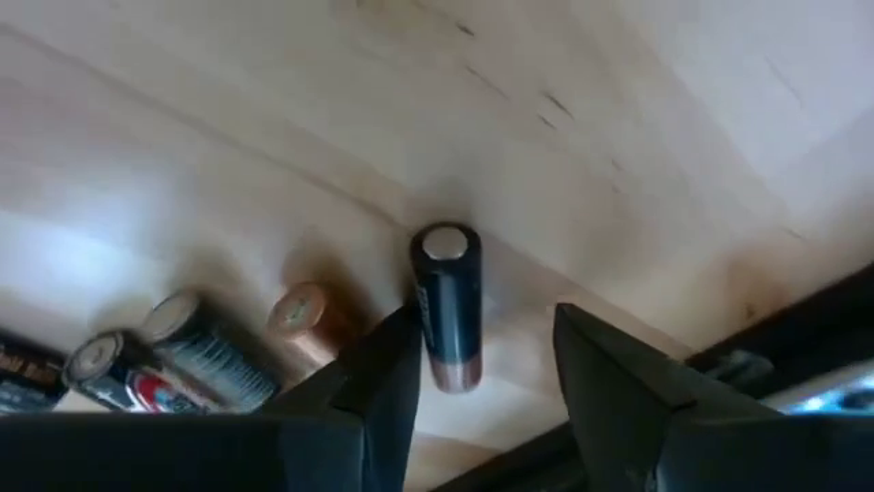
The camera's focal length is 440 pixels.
Input: Which way should the gripper move sideways to bump into the dark battery located at (x=193, y=334), left or right, from the camera's view?
Output: left
Input: If an object sitting exactly at the photo's centre swapped places with the dark battery located at (x=193, y=334), which way would the dark battery located at (x=193, y=334) move, left or right?
Output: right
